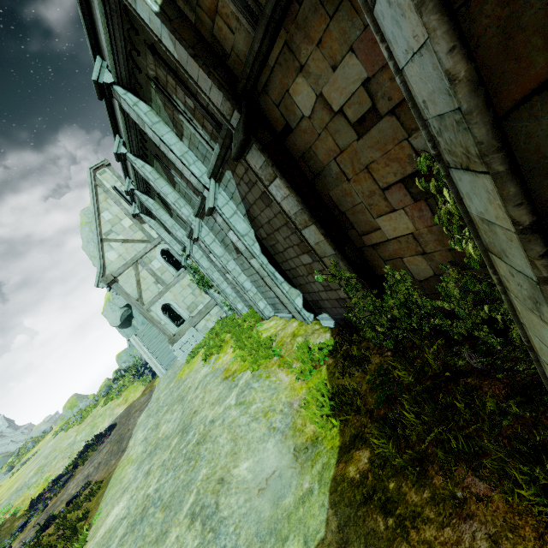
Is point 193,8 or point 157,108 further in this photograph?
point 157,108

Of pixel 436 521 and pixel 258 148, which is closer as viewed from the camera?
pixel 436 521

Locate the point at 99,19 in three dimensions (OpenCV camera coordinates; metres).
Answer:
(-4.14, -6.05, 6.51)

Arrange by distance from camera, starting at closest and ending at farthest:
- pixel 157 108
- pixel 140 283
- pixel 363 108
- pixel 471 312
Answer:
pixel 363 108 < pixel 471 312 < pixel 157 108 < pixel 140 283

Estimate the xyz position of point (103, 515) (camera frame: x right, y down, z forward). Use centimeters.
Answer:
(-587, 828, 941)

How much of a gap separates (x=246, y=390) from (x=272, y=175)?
6.14m

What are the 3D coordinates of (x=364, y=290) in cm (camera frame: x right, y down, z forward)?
(184, 34, 559)

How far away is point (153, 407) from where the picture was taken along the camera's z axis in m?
15.8

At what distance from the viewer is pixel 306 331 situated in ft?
29.1

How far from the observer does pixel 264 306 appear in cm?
1245

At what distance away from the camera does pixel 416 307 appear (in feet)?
16.5

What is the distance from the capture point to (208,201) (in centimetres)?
840

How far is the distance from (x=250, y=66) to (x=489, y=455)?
6438 millimetres

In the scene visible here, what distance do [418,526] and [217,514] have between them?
12.5 ft

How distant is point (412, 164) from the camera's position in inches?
150

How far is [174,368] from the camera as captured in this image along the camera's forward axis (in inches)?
794

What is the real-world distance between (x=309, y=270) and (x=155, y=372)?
1926 centimetres

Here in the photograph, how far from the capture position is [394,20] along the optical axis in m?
1.60

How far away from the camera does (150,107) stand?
804cm

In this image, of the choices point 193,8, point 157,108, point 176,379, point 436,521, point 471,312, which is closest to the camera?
point 436,521

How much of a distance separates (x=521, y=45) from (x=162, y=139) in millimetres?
8625

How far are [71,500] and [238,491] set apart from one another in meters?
13.2
